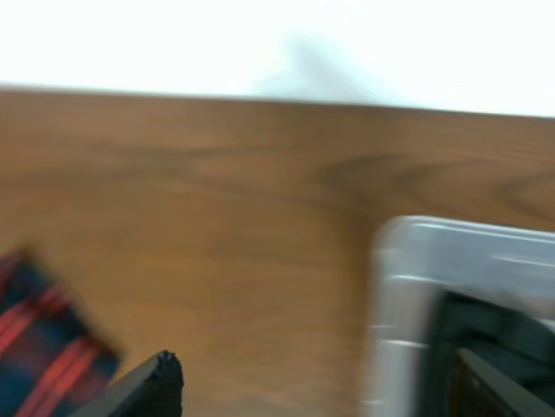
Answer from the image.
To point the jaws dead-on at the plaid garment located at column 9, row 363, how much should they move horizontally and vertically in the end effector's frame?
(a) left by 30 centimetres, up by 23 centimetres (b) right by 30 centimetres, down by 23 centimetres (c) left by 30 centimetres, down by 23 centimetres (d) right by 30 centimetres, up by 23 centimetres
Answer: c
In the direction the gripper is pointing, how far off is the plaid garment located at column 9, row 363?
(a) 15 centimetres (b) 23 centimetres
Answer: b
